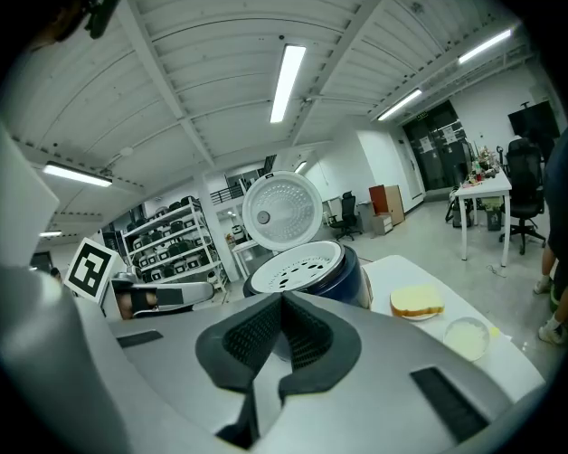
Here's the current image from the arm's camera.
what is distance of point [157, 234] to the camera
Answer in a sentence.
The depth is 7.8 feet.
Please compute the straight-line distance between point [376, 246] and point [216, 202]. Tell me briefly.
Around 17.1 feet.
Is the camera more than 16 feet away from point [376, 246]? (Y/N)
N
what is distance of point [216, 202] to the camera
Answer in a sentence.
Its depth is about 16.0 feet.
